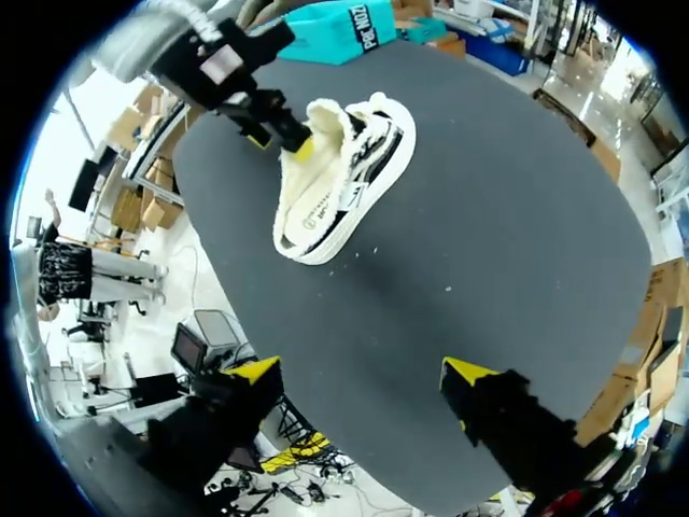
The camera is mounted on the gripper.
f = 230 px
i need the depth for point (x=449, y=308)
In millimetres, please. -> roughly 242 mm
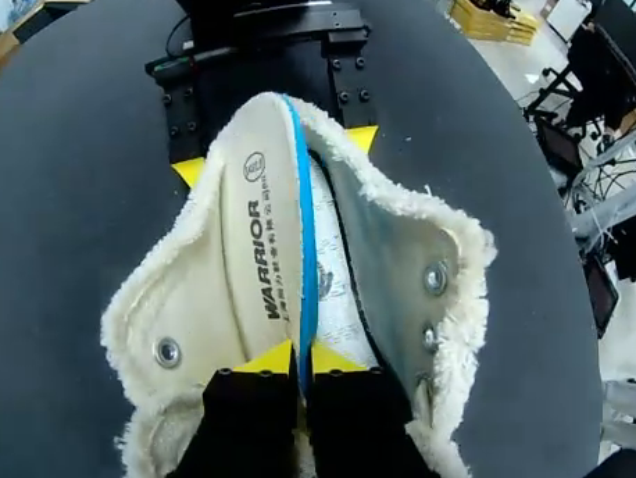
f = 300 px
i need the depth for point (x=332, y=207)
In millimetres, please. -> roughly 156 mm
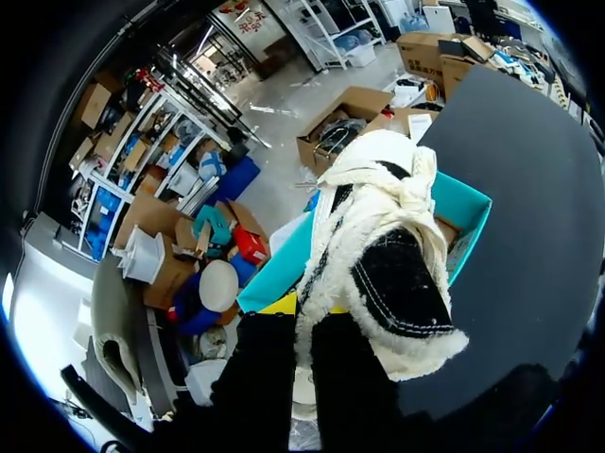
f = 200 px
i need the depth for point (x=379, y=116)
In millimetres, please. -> roughly 1100 mm
